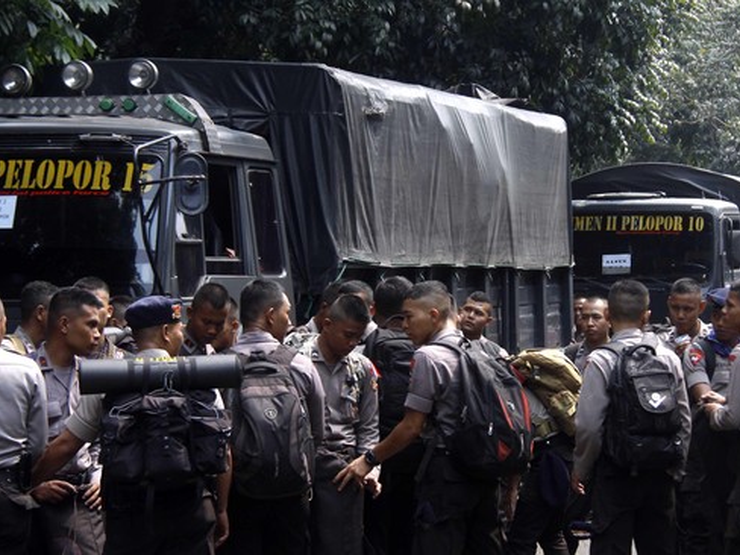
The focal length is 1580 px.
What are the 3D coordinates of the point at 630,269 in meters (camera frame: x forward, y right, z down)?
(16.69, 2.75, -0.09)

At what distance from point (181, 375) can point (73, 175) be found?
3437mm

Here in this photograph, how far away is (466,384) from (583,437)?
82cm

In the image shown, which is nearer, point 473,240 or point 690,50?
point 473,240

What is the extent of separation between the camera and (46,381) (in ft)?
21.8

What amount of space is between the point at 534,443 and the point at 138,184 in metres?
2.54

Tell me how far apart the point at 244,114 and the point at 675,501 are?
4.07 meters

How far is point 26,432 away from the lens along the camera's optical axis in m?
6.22

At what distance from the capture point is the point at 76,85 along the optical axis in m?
10.1

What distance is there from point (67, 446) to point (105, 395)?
340mm

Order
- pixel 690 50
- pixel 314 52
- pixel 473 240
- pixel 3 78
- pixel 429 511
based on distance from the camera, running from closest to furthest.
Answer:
pixel 429 511 → pixel 3 78 → pixel 473 240 → pixel 314 52 → pixel 690 50

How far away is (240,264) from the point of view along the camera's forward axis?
372 inches

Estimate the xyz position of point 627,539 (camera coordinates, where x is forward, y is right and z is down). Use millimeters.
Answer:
(7483, 1220, 1242)

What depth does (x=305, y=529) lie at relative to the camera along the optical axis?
22.4ft

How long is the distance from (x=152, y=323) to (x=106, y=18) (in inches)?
435

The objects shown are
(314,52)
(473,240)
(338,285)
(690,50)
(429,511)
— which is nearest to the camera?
(429,511)

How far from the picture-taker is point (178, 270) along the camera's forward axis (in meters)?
8.79

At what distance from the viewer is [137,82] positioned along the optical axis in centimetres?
1009

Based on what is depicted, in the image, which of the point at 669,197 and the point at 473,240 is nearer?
the point at 473,240

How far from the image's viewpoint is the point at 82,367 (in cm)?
558

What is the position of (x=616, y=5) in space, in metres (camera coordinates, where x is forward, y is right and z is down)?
(18.28, 2.86, -3.16)

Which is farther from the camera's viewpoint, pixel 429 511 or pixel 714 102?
pixel 714 102

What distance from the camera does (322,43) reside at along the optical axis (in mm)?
15928
